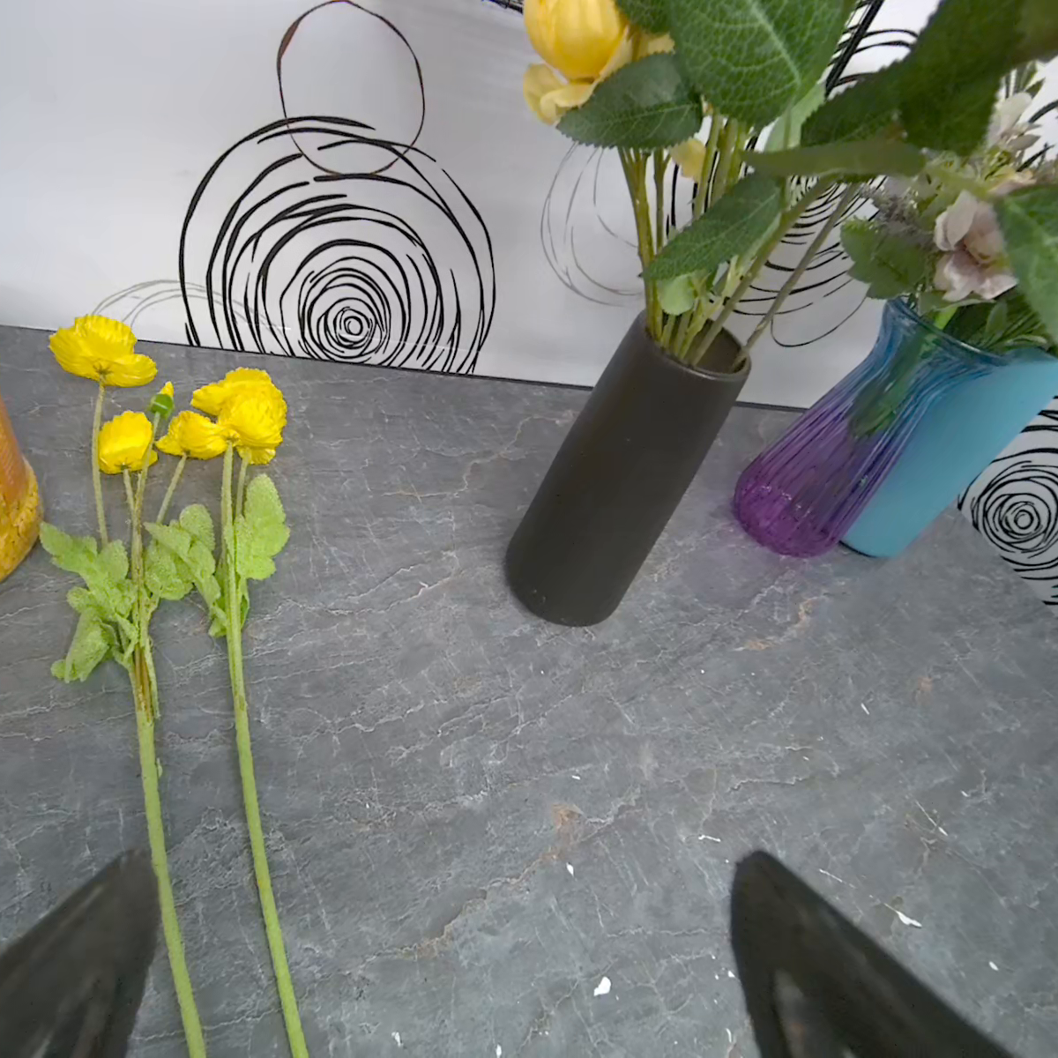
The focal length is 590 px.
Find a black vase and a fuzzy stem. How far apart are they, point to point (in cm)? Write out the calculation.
Black vase: pixel (655, 413), depth ≈ 33.4 cm
Fuzzy stem: pixel (232, 575), depth ≈ 38.5 cm
Offset across the image ≈ 27.2 cm
Depth offset = 38.5 - 33.4 = 5.1 cm
Total distance = √(offset across the image² + depth offset²) = √(27.2² + 5.1²) = 27.7 cm
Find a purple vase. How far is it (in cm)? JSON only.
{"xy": [808, 487], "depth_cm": 54.4}
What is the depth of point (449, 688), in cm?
40.4
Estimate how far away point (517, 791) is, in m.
0.370
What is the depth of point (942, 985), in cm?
35.8
